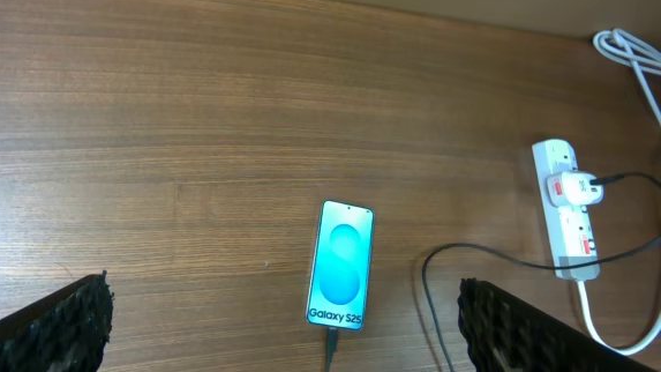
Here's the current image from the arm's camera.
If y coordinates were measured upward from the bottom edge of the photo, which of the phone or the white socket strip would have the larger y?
The white socket strip.
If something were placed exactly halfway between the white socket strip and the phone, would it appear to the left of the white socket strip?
Yes.
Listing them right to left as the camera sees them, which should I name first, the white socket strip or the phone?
The white socket strip.
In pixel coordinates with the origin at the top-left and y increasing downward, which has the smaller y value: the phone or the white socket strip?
The white socket strip.
